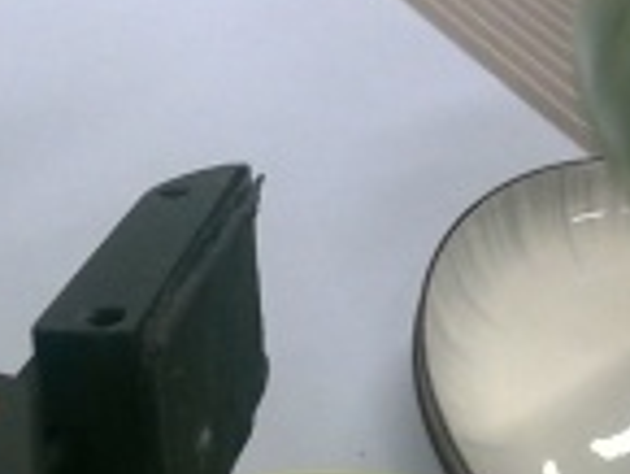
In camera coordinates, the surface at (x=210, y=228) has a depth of 95 millimeters.
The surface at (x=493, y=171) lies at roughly 371 millimeters from the camera.
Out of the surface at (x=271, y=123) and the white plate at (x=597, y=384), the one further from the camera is the surface at (x=271, y=123).
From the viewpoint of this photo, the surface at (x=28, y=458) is 69 millimeters away.
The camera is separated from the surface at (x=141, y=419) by 77 millimeters.
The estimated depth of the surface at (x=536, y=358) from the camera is 284 millimeters.
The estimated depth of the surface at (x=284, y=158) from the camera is 365 millimeters.
